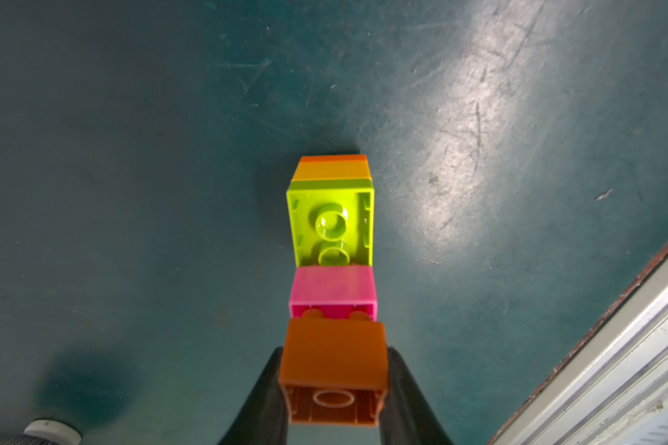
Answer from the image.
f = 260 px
What does the orange lego brick at 335,364 measure across (cm)? Just the number.
3.2
Camera distance of the small magenta brick at 335,289 (cm)? Just the number.
9.5
